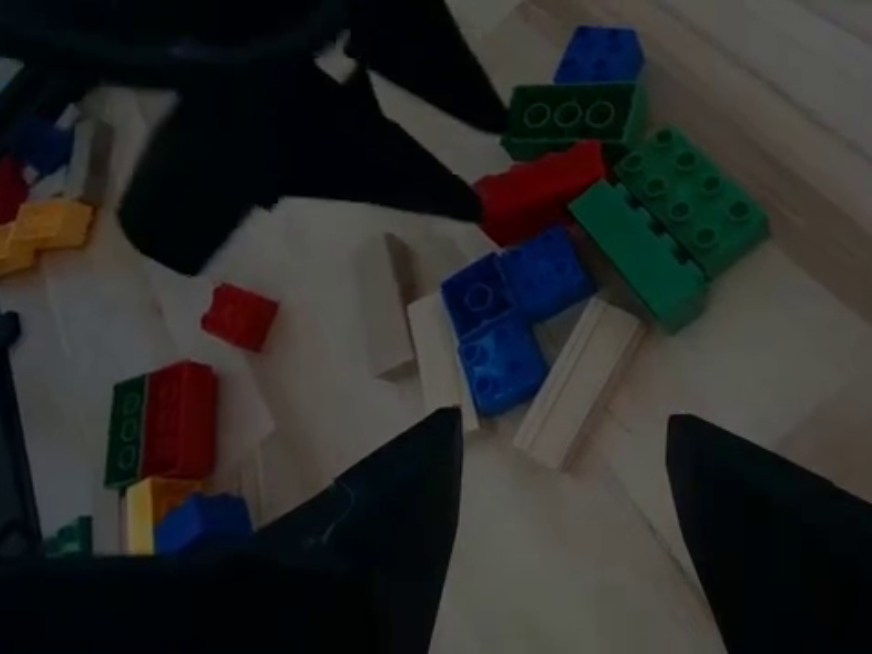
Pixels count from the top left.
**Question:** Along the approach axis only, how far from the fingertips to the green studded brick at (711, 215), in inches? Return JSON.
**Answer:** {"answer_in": 5.6}

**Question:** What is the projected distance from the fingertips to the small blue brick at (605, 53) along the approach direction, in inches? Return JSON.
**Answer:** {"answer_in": 8.4}

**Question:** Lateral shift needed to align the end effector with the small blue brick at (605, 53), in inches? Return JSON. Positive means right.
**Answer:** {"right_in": 1.2}

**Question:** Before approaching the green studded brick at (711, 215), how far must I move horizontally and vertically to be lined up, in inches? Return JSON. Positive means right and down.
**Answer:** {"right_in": 2.6, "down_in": -0.6}

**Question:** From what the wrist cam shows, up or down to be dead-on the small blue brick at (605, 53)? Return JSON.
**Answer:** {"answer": "up"}

